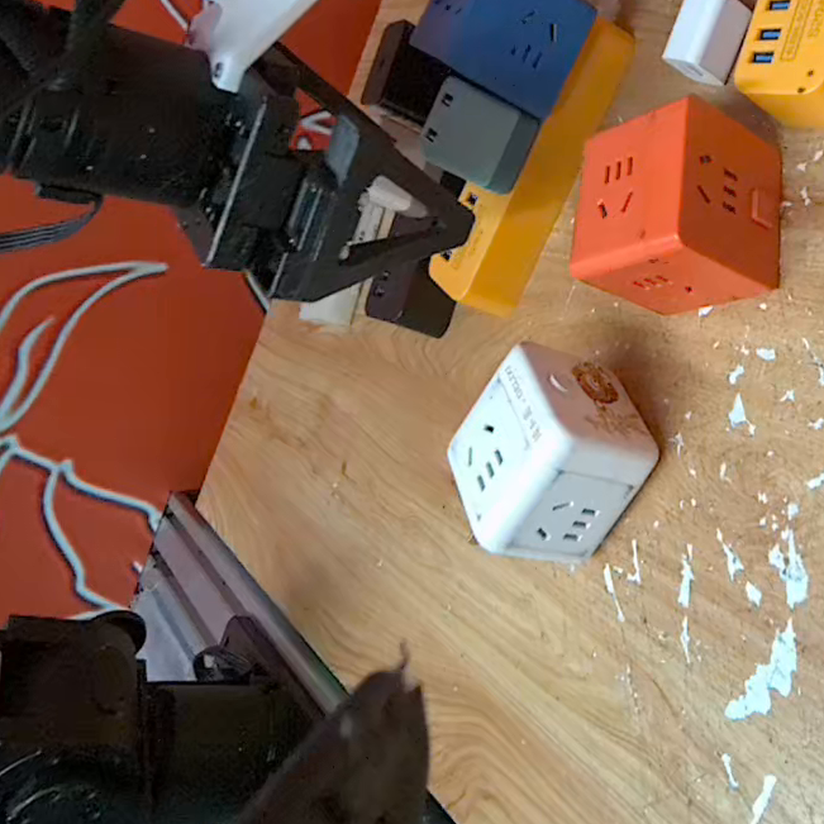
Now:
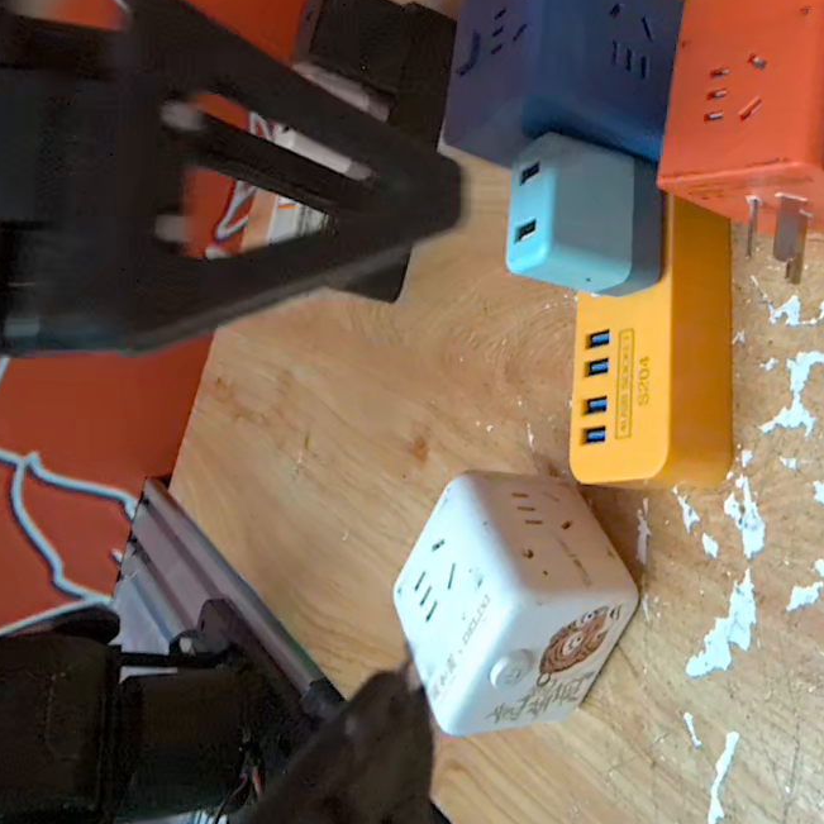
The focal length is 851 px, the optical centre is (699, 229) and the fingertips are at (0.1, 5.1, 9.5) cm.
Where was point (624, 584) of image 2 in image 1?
[665, 624]
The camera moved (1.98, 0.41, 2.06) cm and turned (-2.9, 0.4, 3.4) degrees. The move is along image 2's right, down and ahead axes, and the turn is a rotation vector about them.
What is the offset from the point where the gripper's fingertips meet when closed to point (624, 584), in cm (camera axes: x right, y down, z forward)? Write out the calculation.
In image 1: (665, 624)
Lens distortion: small
Without the rotation = (665, 624) rotated by (2.9, -0.4, -3.4) degrees = (682, 574)
Shift in x = 682 − 624 = 58 px
Pixels from centre = 682 − 699 = -17 px
Depth = (focal length × move right − pixels from centre × move ahead) / shift = (851 × 1.98 − (-17) × 2.06) / 58 = (1684.98 − (-35.02)) / 58 = 1720 / 58 = 29.7 cm
Right of the camera ≈ -2.6 cm
Down from the camera ≈ 11.6 cm
From the fingertips = (right, down, depth) − fingertips = (-2.6, 11.6, 29.7) − (0.1, 5.1, 9.5) = (-2.7, 6.5, 20.2) cm
Between the fingers? no
